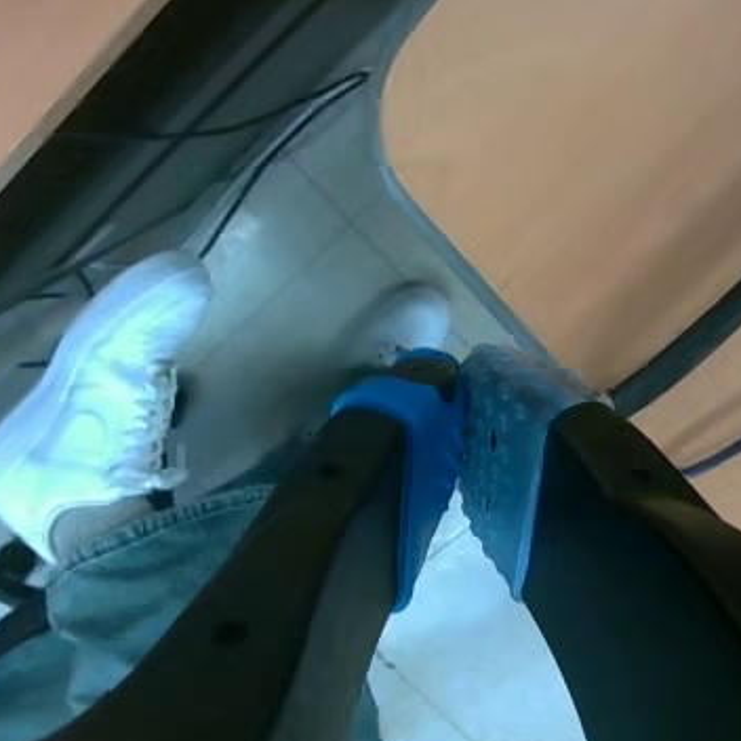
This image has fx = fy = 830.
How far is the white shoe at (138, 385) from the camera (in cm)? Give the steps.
True size: about 24.6 cm
Endpoints: (24, 537), (212, 289)
Apparent size = sqrt((212 - 24)^2 + (537 - 289)^2) = 311 px
Distance from the camera = focal length * true size / apparent size = 830 * 24.6 / 311 = 65.7 cm
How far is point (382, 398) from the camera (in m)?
0.109
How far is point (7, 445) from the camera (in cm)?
63.8
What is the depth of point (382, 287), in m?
1.110
